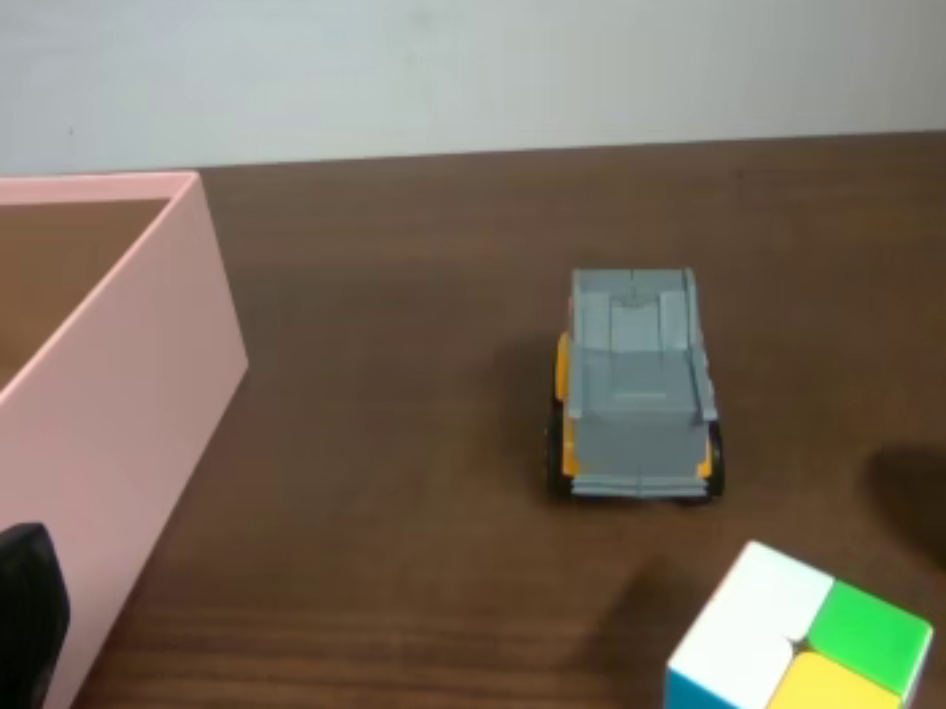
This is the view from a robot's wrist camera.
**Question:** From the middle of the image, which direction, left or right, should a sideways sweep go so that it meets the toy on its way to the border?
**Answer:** Right

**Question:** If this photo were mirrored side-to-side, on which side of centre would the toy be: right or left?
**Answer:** Left

